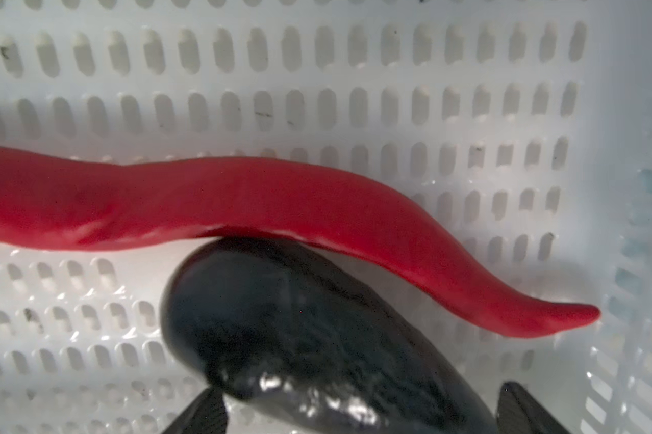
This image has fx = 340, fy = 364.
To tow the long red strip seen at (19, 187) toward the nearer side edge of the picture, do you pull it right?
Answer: no
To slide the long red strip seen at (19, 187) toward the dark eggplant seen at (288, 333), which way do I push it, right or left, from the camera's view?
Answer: right
